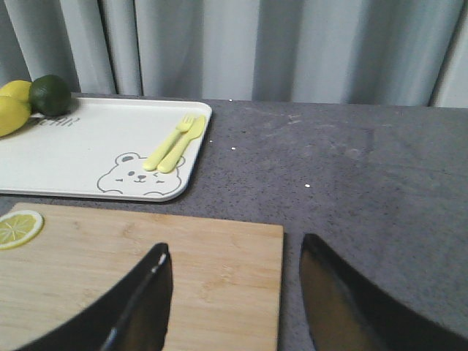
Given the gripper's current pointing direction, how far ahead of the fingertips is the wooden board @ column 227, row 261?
Approx. 21.0 cm.

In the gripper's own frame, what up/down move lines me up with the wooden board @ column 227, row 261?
Down by 14.6 cm.

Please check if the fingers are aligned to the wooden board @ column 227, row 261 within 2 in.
no

